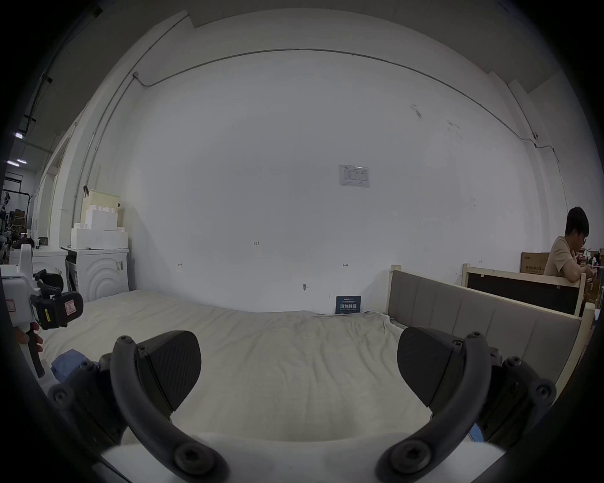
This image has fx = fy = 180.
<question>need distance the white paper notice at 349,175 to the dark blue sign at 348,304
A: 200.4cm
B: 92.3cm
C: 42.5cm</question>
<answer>B</answer>
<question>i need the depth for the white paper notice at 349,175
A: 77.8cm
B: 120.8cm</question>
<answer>B</answer>
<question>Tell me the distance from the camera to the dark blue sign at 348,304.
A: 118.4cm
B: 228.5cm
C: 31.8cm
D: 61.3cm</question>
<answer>A</answer>
